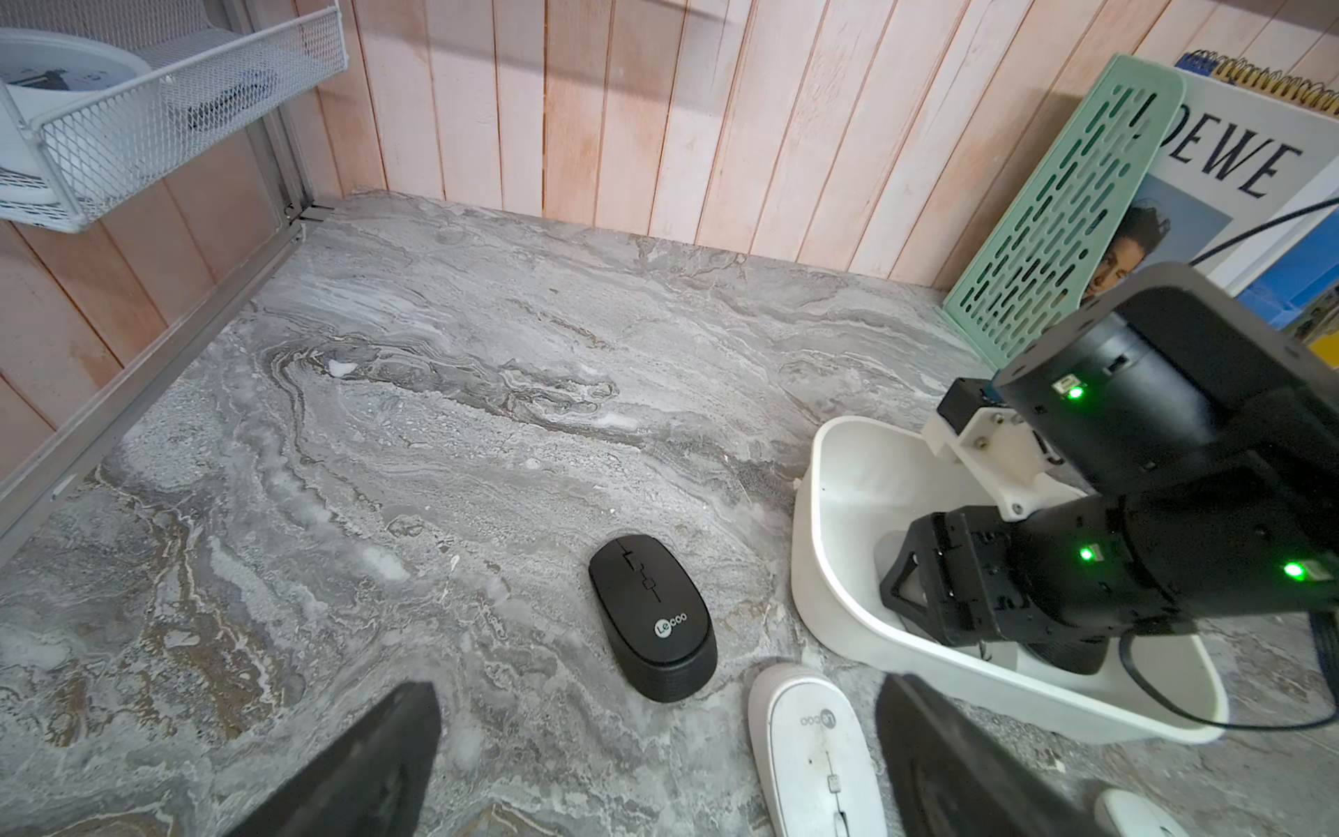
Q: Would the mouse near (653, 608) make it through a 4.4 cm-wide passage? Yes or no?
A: No
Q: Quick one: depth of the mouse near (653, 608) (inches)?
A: About 10 in
